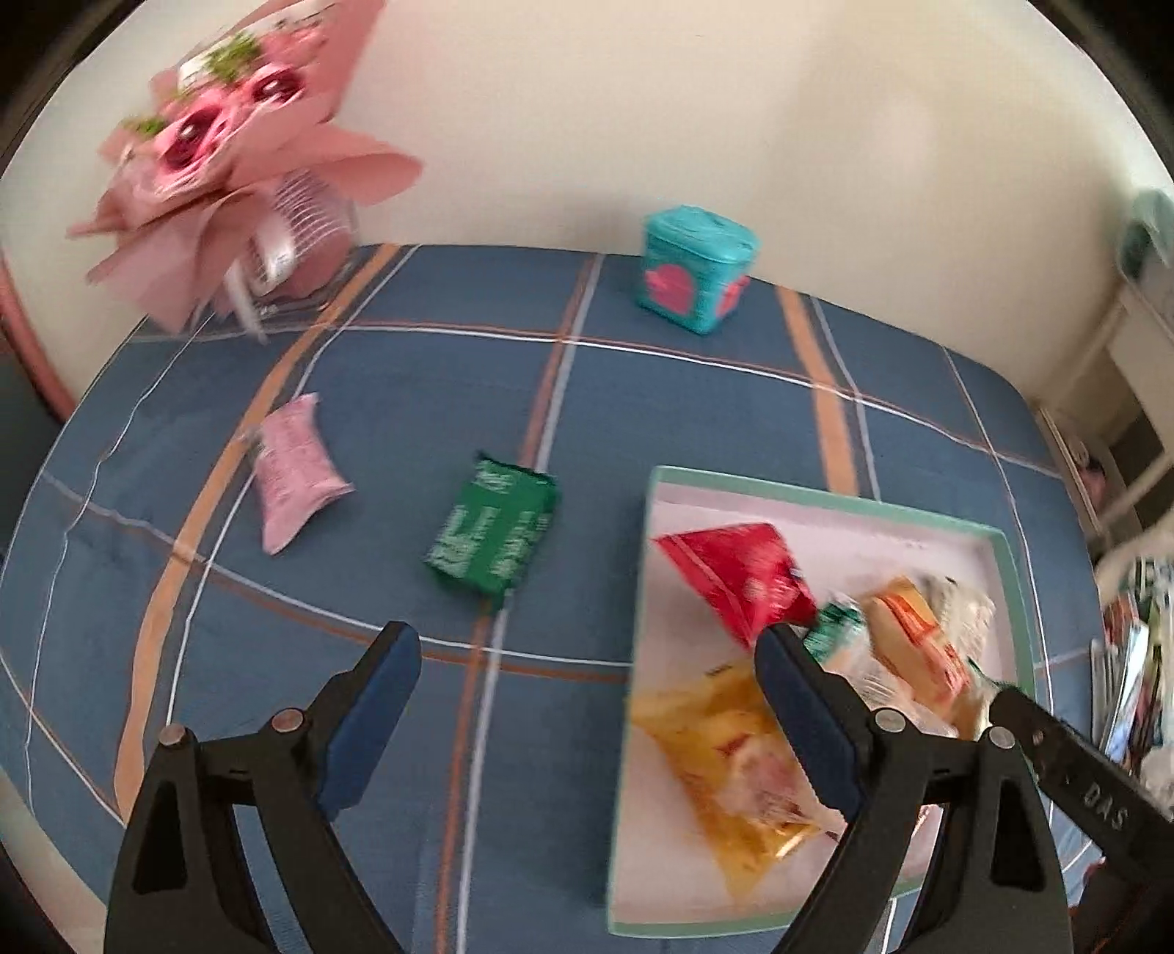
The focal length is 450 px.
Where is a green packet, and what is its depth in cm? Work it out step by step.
Pixel: (499, 518)
Edge pixels: (455, 505), (533, 546)
Size in the image = √((533 - 455)² + (546 - 505)²) = 88 px
True size ≈ 4.5 cm
Depth = focal length × true size / size in the image = 450 × 4.5 / 88 = 23.0 cm
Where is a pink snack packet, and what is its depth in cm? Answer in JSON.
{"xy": [295, 475], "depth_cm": 21.3}
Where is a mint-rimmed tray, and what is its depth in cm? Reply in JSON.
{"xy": [666, 889], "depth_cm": 15.1}
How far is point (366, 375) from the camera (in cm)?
29.8
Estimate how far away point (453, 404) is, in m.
0.288
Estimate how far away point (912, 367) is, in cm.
37.1
